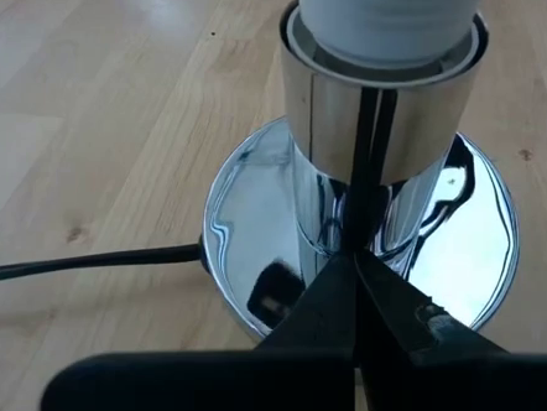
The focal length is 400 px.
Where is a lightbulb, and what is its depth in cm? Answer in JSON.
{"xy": [387, 12], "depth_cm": 5.9}
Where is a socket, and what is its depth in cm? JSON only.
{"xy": [381, 112], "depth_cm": 7.0}
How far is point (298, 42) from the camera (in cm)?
7.0
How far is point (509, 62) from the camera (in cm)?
19.2
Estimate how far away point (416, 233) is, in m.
0.113
